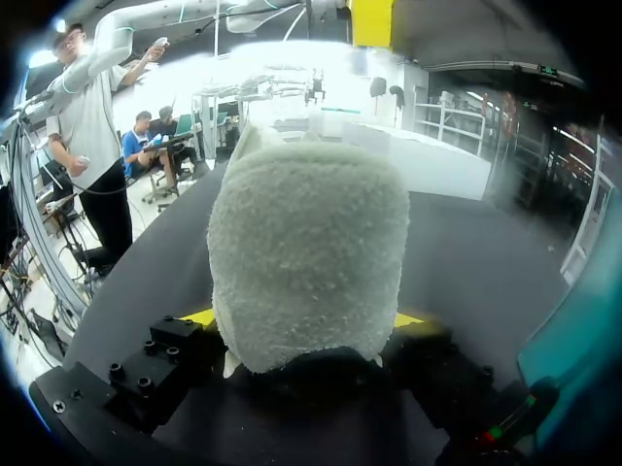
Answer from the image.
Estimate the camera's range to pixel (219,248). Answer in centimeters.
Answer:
About 6.1 cm.
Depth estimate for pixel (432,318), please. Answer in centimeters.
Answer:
About 12.8 cm.
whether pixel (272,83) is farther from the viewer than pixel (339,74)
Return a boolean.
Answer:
False
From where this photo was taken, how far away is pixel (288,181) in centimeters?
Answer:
About 5.3 cm.
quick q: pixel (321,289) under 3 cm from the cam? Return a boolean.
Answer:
False
